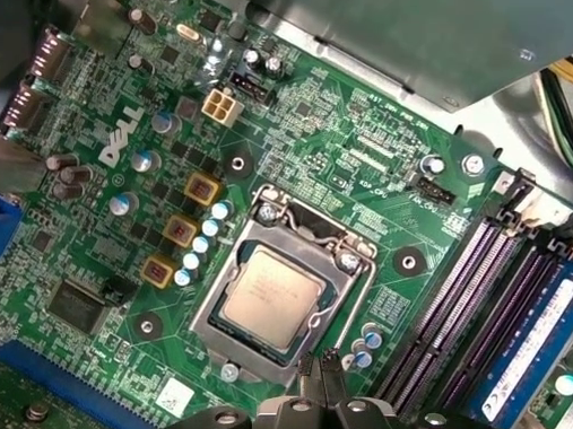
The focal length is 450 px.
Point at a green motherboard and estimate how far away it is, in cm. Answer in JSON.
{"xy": [317, 138], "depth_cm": 17.1}
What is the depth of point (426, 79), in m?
0.153
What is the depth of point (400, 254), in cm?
17.0
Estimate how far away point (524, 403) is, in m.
0.138
